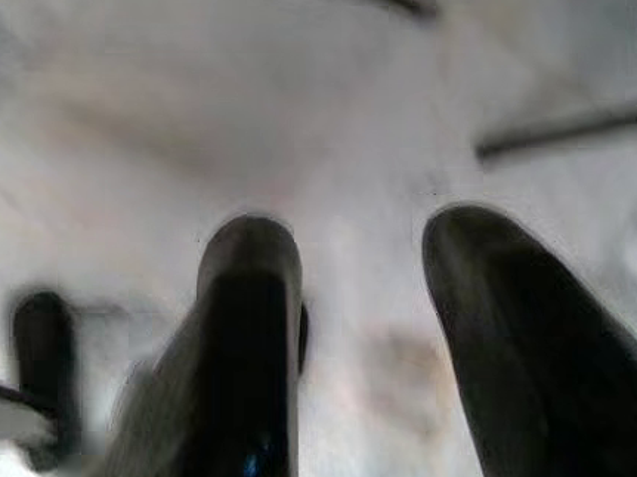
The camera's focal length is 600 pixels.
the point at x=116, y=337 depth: 614 mm
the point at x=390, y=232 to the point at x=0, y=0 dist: 489 mm
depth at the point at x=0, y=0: 617 mm
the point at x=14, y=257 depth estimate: 616 mm
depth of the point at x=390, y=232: 621 mm
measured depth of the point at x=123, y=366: 615 mm
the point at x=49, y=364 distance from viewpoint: 610 mm
